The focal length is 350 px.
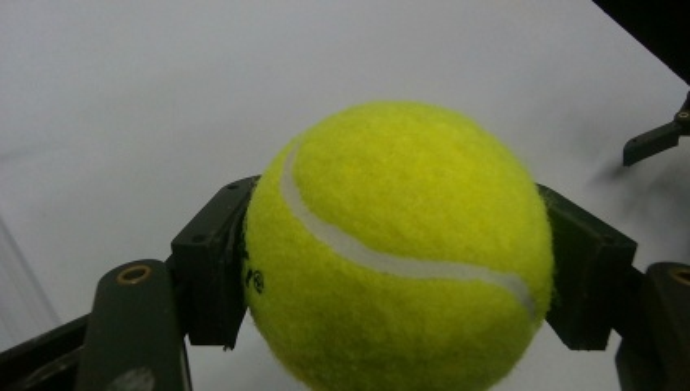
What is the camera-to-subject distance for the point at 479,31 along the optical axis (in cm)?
34.2

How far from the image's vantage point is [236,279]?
3.10 inches

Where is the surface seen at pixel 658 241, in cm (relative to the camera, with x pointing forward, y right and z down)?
(29.5, 26.3, 3.9)

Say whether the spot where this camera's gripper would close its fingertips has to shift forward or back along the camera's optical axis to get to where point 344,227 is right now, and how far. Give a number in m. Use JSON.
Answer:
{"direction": "back", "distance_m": 0.052}

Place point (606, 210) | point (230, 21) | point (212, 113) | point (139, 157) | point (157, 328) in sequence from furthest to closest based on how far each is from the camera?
point (606, 210), point (230, 21), point (212, 113), point (139, 157), point (157, 328)

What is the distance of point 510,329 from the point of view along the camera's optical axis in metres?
0.061

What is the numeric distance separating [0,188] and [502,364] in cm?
25.3

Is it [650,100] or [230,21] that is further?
[650,100]

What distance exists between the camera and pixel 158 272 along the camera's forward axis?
0.069 m

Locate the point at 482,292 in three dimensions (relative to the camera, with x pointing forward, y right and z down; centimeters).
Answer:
(5.8, 2.3, 1.6)

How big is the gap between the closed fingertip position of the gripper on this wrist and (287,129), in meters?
0.154

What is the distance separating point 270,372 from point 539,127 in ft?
0.954

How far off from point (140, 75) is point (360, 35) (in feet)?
0.569

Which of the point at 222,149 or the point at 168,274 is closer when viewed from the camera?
the point at 168,274

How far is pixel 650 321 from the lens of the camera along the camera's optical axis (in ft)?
0.207

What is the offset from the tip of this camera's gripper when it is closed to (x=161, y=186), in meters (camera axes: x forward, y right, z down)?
(0.100, -0.120, -0.008)

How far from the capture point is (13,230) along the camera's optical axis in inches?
7.29

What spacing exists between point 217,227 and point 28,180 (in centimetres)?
19.3

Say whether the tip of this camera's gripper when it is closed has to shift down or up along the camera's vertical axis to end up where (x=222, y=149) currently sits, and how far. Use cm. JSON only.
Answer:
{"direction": "up", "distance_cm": 3.2}

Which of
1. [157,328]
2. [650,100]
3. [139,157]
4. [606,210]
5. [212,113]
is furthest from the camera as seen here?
[650,100]

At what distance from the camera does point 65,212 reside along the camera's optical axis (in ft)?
0.637

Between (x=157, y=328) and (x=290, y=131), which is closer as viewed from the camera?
(x=157, y=328)

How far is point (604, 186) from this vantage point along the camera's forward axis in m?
0.305

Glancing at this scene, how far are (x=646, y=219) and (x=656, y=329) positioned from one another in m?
0.317

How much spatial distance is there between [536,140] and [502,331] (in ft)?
0.951

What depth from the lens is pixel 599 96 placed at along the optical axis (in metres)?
0.350

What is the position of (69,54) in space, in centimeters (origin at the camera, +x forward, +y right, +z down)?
(23.0, -18.1, -9.3)
